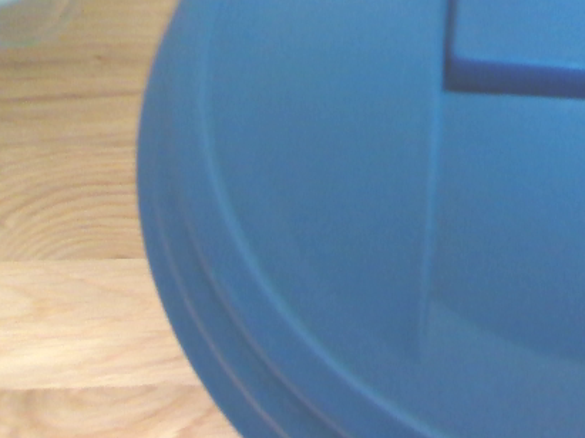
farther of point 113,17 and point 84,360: Point 113,17
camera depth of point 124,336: 36.2 centimetres
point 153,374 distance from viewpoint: 35.5 centimetres
